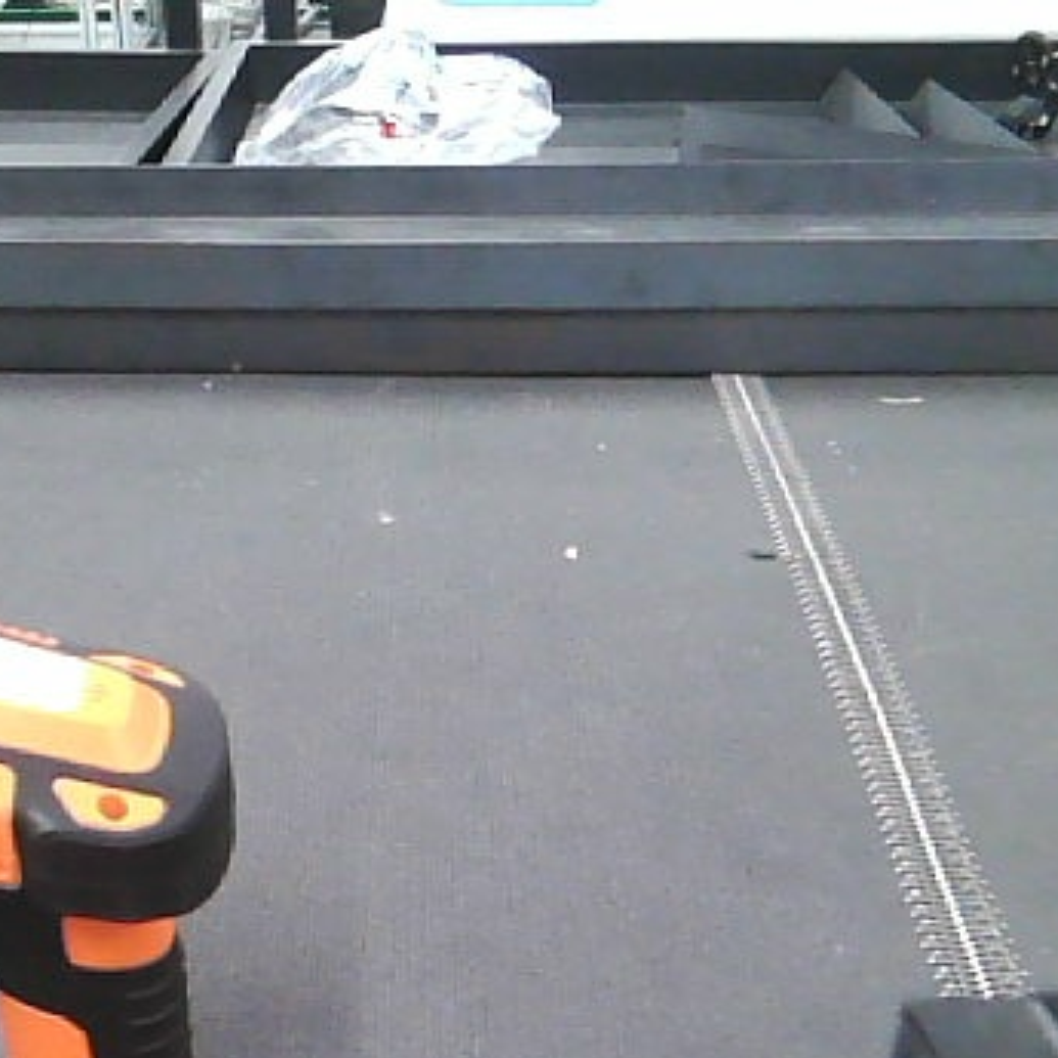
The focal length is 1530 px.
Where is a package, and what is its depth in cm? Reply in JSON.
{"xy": [381, 99], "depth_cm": 148.9}
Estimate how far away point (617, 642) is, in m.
0.647
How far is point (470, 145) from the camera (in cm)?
142.9
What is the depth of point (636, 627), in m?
0.655
